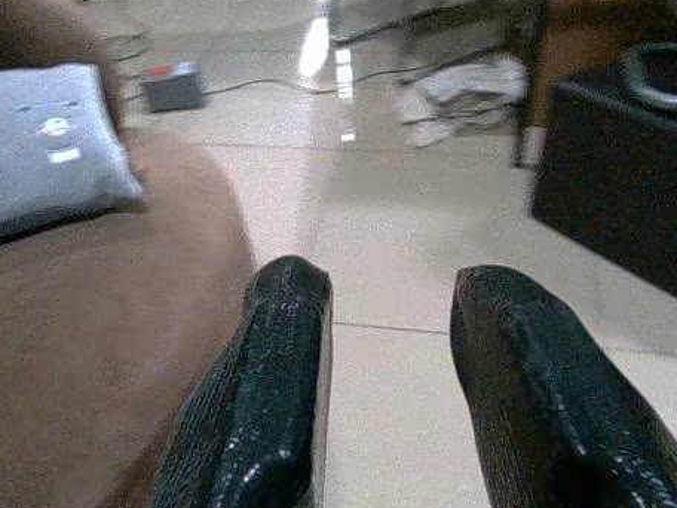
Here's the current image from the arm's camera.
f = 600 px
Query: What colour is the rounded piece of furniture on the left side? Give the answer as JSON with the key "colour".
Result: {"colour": "brown"}
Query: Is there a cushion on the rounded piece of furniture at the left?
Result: Yes, a cushion is resting on it.
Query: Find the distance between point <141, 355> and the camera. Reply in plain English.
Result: Close to 56.6 cm.
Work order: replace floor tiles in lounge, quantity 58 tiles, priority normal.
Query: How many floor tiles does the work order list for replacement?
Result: 58 tiles
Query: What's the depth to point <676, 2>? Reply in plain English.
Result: 85.4 cm or so.
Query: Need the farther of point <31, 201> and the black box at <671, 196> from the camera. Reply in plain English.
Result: My answer is the black box at <671, 196>.
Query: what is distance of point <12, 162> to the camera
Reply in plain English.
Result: Maybe 62.1 cm.
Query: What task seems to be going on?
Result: The gripper is open above the floor with nothing between its fingers, perhaps moving through the room or looking for something to pick up.
